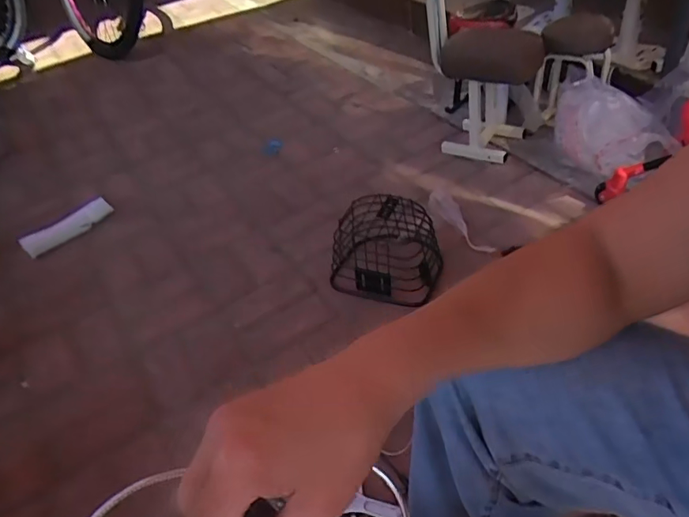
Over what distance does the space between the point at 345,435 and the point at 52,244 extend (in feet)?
4.426

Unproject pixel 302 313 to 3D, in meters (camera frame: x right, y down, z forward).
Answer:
(-0.082, 0.114, 0.994)

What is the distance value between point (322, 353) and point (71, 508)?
0.454 m

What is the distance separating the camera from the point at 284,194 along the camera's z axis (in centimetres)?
136.6

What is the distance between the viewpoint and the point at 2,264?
1.293 meters

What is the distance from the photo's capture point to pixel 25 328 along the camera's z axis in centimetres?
113.1

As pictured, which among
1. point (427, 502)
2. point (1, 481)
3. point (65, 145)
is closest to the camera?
point (427, 502)

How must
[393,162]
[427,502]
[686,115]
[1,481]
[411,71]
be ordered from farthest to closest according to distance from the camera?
[411,71], [393,162], [686,115], [1,481], [427,502]

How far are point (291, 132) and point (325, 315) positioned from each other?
792 mm

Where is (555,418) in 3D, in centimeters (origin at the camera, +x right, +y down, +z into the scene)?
(15.4, 11.6, 32.7)

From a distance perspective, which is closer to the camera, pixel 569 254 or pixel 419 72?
pixel 569 254

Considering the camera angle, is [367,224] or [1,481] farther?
[367,224]

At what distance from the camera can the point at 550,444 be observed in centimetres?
33.3

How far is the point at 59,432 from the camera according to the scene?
2.860 ft

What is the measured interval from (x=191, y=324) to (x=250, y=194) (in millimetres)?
453

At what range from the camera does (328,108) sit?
5.385ft

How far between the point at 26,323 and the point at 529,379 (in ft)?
3.762

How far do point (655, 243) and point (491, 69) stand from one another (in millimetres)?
1006

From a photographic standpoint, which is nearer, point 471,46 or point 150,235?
point 471,46

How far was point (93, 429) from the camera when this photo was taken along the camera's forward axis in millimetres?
845

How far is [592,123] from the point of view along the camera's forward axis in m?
1.084

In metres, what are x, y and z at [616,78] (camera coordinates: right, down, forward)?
(0.766, -0.504, 1.318)

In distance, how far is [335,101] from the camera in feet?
5.484
